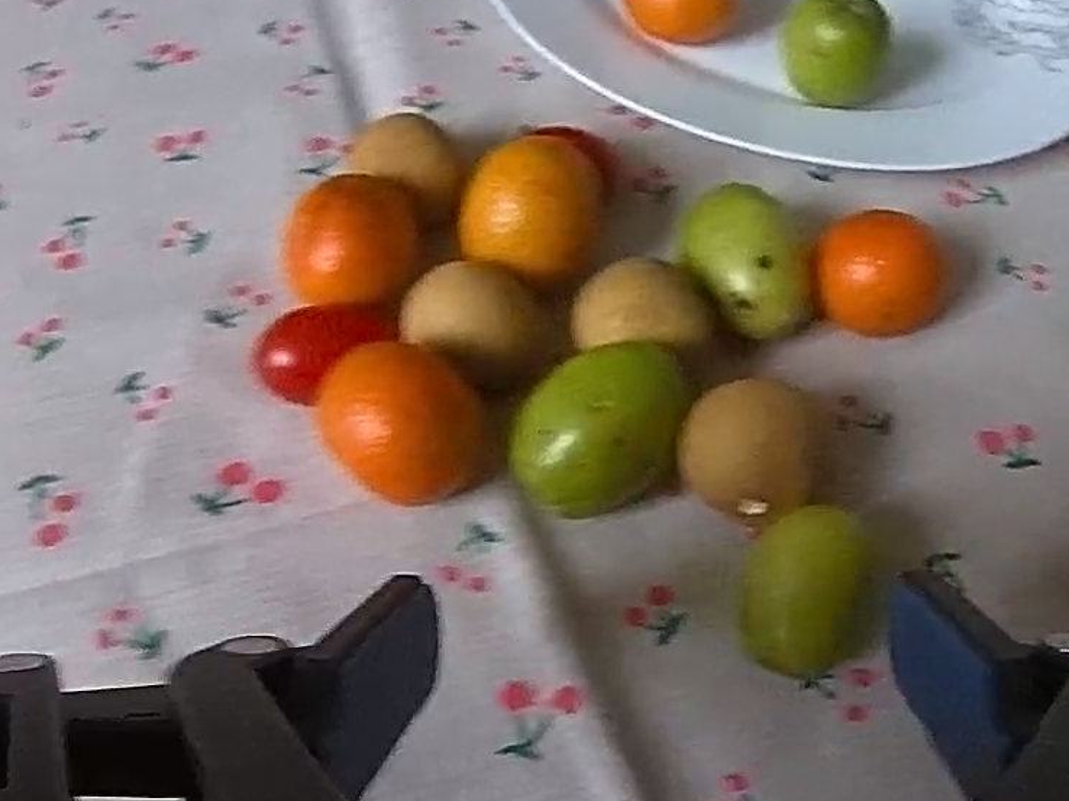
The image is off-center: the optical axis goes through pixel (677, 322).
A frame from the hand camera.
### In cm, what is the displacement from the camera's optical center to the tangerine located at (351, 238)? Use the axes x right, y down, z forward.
(-6.7, -2.0, 21.6)

